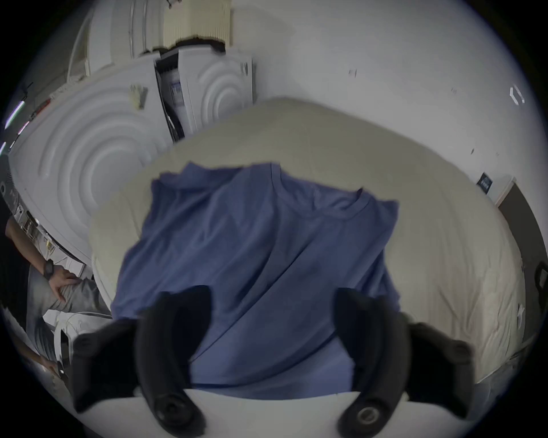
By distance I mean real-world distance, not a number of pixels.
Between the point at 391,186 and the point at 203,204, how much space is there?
0.380 m

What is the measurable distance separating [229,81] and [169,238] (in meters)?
0.833

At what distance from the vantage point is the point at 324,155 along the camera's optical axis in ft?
1.153

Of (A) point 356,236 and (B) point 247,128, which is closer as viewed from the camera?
(A) point 356,236

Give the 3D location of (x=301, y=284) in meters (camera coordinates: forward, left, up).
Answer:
(0.174, -0.031, -0.074)

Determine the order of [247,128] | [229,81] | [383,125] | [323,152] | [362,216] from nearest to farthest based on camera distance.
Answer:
[362,216]
[323,152]
[247,128]
[229,81]
[383,125]

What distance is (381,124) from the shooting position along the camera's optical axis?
741 mm

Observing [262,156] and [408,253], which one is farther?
[262,156]

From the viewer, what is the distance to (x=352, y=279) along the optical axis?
0.579ft

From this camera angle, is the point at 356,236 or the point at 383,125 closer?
the point at 356,236

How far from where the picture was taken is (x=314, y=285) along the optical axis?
0.569ft

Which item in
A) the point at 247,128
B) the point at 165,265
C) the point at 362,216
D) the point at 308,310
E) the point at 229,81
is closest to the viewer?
the point at 308,310

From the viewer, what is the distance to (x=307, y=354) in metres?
0.126

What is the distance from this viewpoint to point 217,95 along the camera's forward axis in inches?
23.16

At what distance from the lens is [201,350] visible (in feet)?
0.397

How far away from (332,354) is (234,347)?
0.335 feet

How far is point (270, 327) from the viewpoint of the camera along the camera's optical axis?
0.143 meters

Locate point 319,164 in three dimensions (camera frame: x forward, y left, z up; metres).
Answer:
(0.325, -0.097, 0.118)

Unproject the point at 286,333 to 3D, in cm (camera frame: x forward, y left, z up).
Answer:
(14.0, -1.3, -11.8)

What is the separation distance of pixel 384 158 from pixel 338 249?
0.362m

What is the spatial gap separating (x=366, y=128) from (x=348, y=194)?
0.525 meters

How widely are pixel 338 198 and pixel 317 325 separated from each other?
0.201 metres

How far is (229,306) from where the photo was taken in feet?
0.509
